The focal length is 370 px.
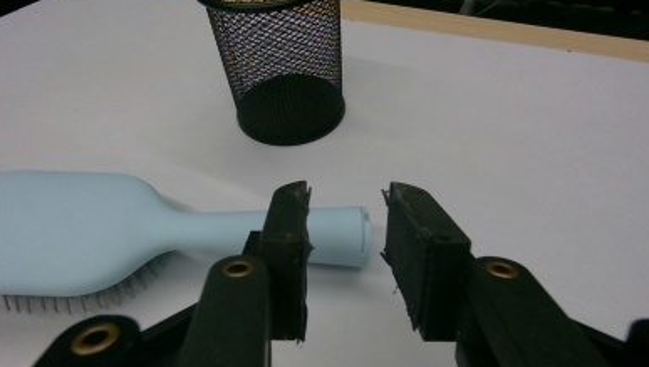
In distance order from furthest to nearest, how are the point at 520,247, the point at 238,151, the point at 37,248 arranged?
the point at 238,151, the point at 520,247, the point at 37,248

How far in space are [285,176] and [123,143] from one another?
130mm

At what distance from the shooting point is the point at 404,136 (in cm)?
25.6

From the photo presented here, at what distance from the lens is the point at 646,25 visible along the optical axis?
61.36 inches

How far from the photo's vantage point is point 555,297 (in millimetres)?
175

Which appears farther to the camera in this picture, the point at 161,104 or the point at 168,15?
the point at 168,15

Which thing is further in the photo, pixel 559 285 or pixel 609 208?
pixel 609 208

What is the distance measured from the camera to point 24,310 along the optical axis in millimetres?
182

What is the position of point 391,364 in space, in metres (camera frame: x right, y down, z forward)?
(0.029, 0.079, 0.158)

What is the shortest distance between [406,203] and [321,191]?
0.451 ft

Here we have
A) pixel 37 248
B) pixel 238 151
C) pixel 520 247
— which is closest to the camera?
pixel 37 248

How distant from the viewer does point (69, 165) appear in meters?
0.253

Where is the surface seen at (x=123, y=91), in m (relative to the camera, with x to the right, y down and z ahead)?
(-0.175, -0.080, 0.312)

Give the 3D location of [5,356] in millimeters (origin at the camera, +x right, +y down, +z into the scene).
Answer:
(-151, 82, 167)

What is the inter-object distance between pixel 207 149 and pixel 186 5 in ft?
0.866

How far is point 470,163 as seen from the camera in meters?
0.236

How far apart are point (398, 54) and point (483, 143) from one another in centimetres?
12.7

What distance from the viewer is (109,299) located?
7.22 inches

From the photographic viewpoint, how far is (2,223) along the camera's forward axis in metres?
0.168

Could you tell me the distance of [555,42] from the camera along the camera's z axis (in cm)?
37.3

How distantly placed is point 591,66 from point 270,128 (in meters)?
0.265

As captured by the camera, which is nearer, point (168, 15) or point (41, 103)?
point (41, 103)

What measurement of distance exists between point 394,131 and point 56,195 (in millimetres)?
206
